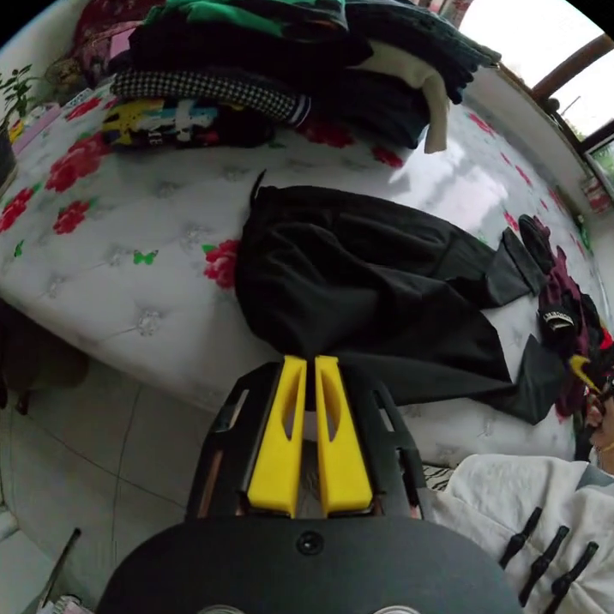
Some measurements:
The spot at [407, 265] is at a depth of 461 mm.
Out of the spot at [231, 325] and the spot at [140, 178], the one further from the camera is the spot at [140, 178].
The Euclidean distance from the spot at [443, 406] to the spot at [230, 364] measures 390 mm.
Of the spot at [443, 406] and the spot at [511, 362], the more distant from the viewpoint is the spot at [511, 362].
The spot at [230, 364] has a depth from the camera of 333 mm.
